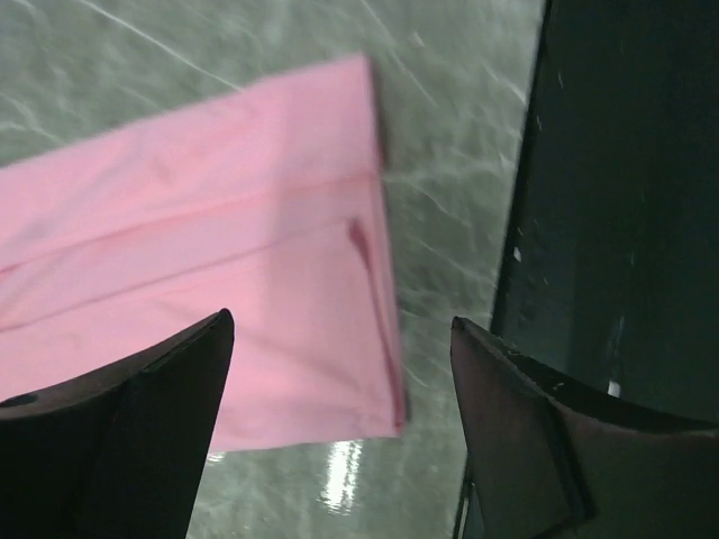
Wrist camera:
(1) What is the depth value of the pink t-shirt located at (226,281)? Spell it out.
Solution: thirty centimetres
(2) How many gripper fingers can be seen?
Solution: Two gripper fingers can be seen.
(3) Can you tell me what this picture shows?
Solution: A folded pink cloth lies on a grey-green marbled surface, with two dark gripper fingers reaching in from the bottom and a dark area along the right side.
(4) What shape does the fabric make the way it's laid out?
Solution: It makes a roughly rectangular shape, cut off by the left edge of the photo.
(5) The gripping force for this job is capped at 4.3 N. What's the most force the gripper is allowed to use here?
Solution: 4.3 N
